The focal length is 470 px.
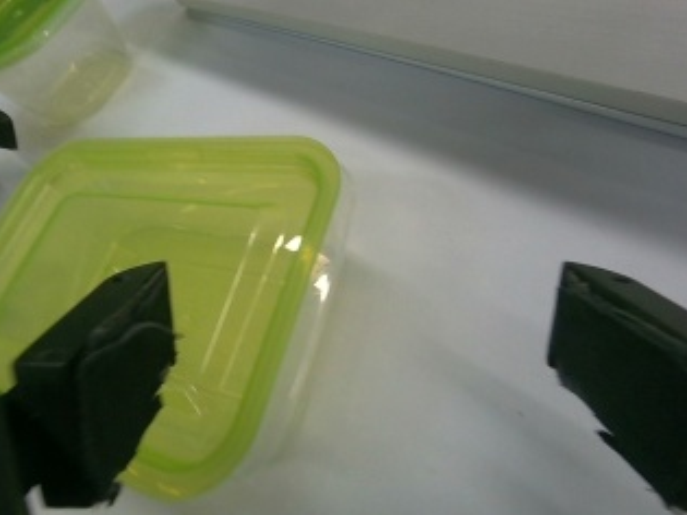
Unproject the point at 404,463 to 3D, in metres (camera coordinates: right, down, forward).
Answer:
(0.019, 0.064, 0.147)

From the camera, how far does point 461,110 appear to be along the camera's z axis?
204 mm

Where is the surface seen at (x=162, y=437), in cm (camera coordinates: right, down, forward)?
(-6.9, 6.9, 17.6)

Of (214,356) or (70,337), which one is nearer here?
(70,337)

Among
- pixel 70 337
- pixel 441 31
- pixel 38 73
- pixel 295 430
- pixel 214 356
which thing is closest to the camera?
pixel 70 337

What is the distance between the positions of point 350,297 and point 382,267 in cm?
1.7

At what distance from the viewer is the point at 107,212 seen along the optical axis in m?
0.236

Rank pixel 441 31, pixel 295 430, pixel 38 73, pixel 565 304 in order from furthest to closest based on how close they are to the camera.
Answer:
1. pixel 38 73
2. pixel 441 31
3. pixel 295 430
4. pixel 565 304

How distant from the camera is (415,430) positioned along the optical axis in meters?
0.151

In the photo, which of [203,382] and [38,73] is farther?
[38,73]

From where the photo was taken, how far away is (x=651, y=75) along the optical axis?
16.6cm

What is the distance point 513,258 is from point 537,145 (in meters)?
0.049

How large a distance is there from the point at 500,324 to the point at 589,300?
0.077m

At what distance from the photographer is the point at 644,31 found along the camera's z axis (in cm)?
17.6

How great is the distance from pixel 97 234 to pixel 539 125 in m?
0.209

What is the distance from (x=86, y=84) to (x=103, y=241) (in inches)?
4.73

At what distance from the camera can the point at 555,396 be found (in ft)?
0.471

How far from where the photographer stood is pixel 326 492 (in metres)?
0.150

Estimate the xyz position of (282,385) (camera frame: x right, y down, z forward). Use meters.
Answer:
(-0.022, 0.047, 0.171)

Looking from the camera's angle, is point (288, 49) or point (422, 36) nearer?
point (422, 36)

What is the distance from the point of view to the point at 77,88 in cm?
28.2

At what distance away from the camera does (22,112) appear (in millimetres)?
331

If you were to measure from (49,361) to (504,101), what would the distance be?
191mm
